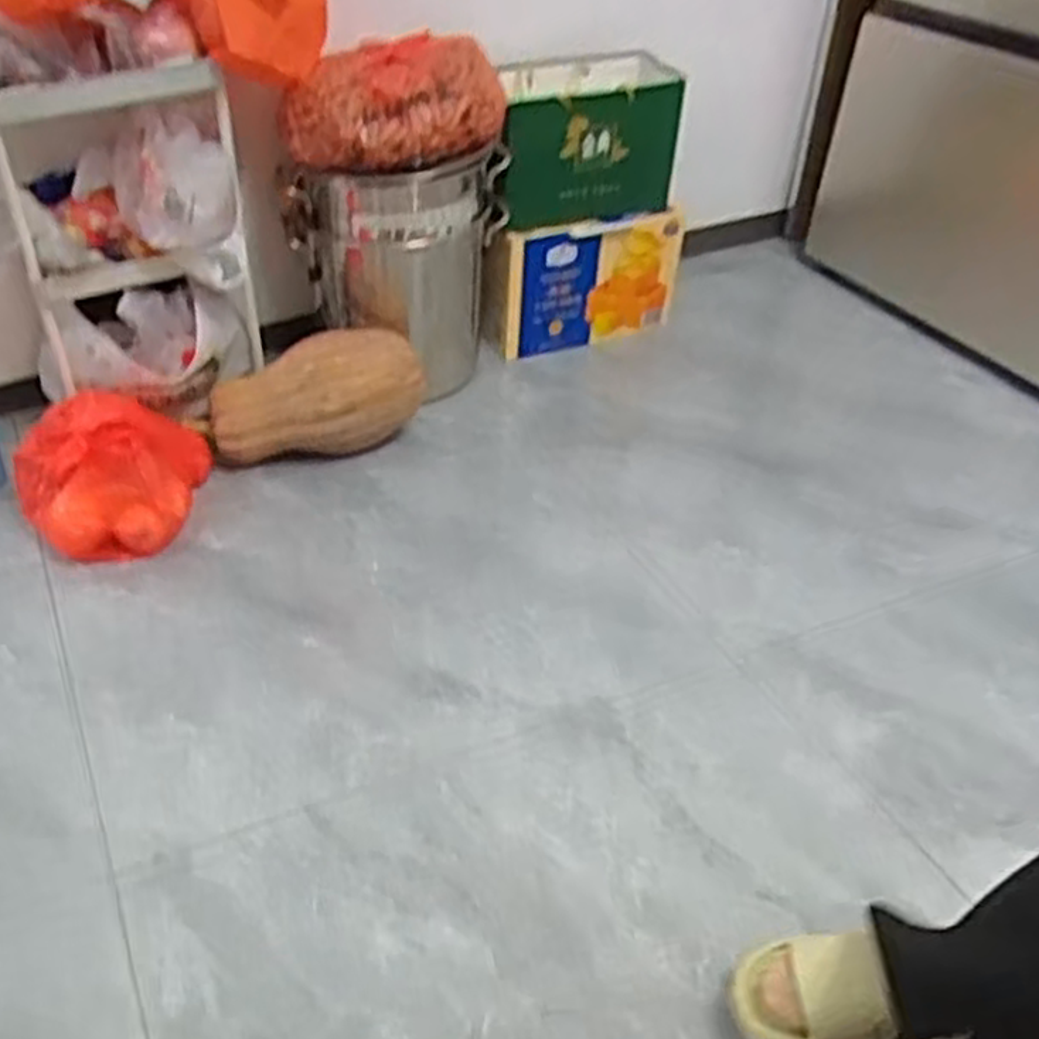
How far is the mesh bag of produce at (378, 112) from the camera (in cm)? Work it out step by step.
Endpoints: (280, 125), (503, 87)
Physical size ≈ 33.0 cm
Size in pixels = √((503 − 280)² + (125 − 87)²) = 226 px
Focal length ≈ 980 px
Depth = focal length × physical size / size in pixels = 980 × 33.0 / 226 = 143.1 cm
